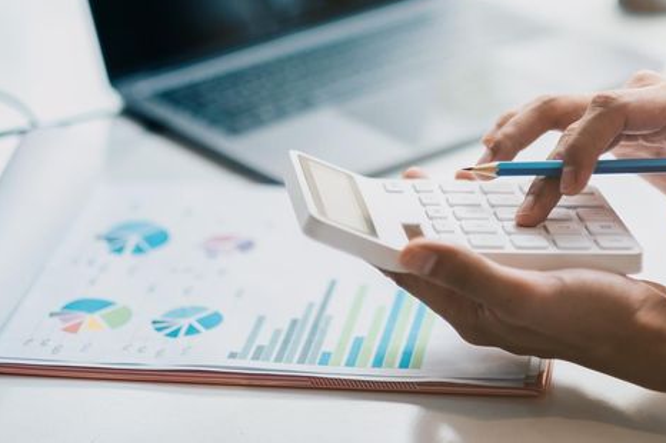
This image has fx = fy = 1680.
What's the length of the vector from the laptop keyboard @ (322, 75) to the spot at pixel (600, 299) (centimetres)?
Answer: It comes to 43 cm.
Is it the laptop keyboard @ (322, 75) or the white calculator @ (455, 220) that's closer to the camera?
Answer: It looks like the white calculator is nearer.
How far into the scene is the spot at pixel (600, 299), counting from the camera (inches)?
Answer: 31 in.
